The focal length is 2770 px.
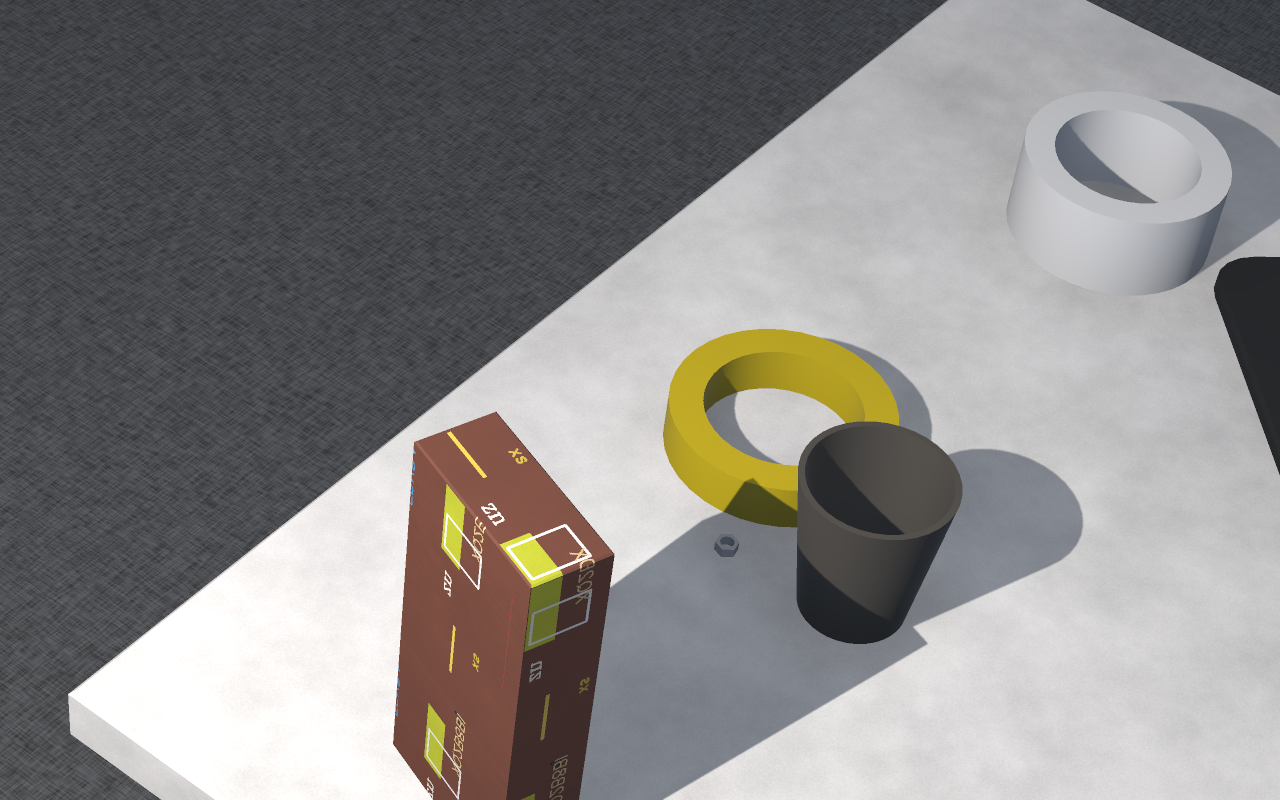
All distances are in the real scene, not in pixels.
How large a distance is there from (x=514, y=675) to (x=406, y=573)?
0.081 meters

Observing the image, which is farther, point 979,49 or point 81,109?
point 81,109

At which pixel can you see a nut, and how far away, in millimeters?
[728,541], 1256 millimeters

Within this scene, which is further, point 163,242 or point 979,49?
point 163,242

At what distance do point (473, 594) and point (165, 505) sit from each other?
1.404m

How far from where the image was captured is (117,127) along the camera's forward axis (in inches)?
108.37

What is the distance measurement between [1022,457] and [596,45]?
1680 mm

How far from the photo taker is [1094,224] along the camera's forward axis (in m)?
1.387

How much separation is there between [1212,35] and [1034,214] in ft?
5.704

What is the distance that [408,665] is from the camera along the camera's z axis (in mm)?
1110

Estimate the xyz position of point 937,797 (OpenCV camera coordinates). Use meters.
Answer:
(0.125, 0.167, 1.164)

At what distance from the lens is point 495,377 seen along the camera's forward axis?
1321mm

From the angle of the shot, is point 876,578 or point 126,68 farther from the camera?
point 126,68

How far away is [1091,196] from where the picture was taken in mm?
1392

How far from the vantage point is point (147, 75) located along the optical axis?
9.243 ft

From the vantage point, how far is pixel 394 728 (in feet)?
3.760

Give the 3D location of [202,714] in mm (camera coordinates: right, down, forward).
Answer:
(-182, 131, 1155)

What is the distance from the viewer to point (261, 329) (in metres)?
2.564
